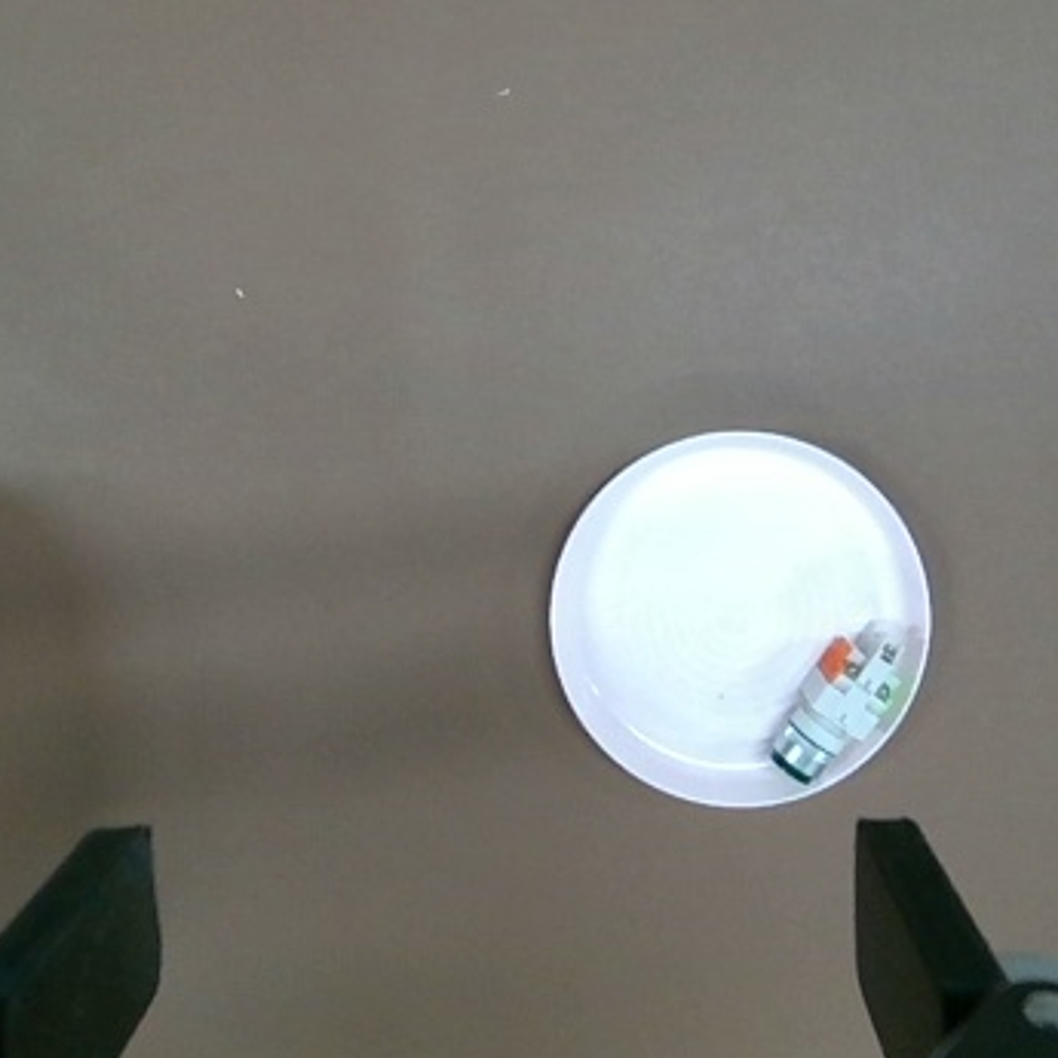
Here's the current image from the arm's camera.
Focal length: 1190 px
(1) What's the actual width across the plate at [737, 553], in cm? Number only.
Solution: 18.4
